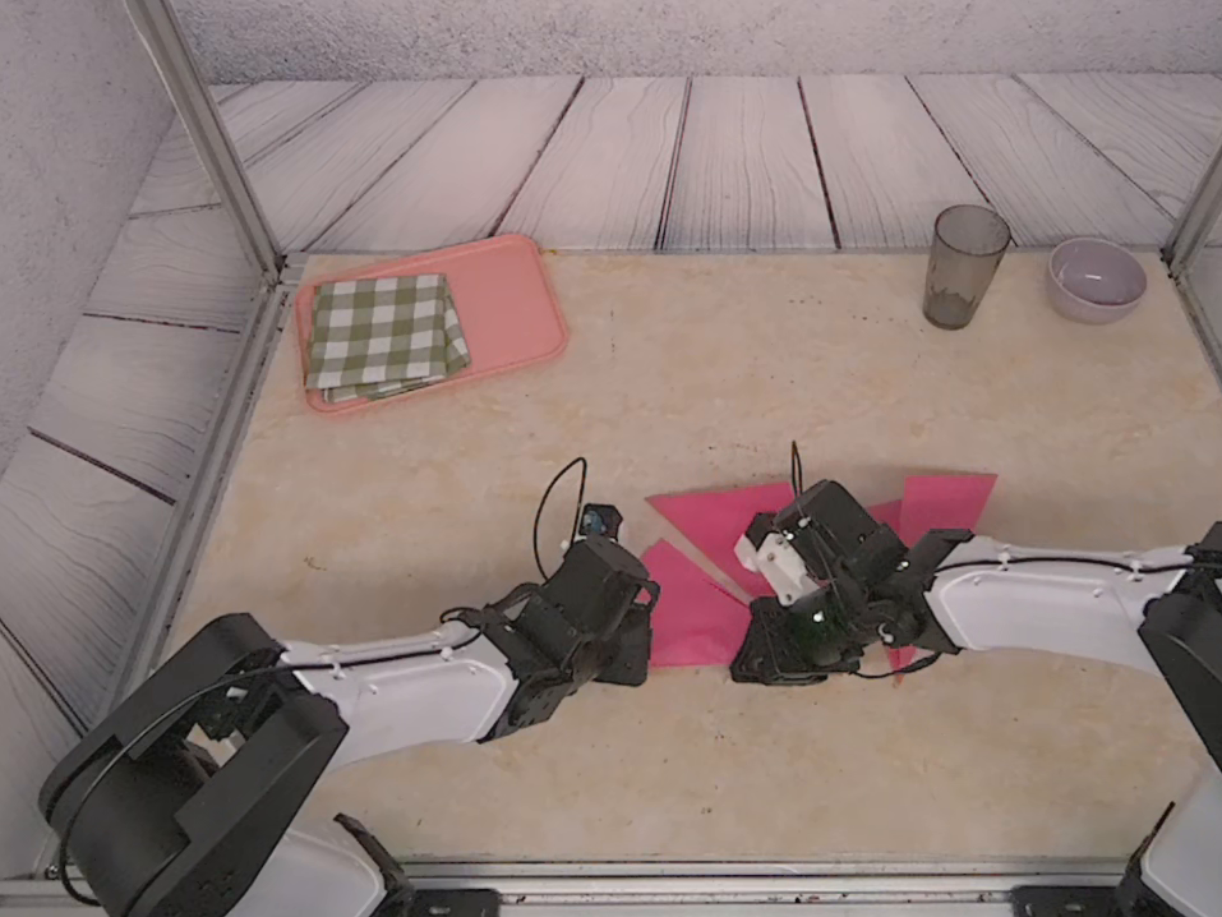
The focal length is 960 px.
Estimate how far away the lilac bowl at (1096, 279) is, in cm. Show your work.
Opposite edges: (1046, 279), (1147, 279)
Real span: about 11.8 cm
Span in the image = 1147 - 1046 = 101 px
Depth = focal length * real span / span in the image = 960 * 11.8 / 101 = 112.2 cm
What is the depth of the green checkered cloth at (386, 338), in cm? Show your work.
Opposite edges: (308, 346), (463, 331)
Real span: about 18.3 cm
Span in the image = sqrt((463 - 308)^2 + (346 - 331)^2) = 156 px
Depth = focal length * real span / span in the image = 960 * 18.3 / 156 = 112.6 cm
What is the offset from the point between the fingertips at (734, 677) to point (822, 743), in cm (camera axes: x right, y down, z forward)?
7.7, 5.2, -1.9
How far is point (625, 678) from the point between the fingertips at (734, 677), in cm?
11.3
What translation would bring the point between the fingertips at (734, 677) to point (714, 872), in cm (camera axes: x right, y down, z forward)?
-2.1, 13.9, -6.6
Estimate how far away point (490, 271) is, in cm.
122.7
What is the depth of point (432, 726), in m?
0.58
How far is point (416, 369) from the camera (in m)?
1.11
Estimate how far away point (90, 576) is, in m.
0.90
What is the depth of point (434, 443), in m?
1.06
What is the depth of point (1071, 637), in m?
0.56
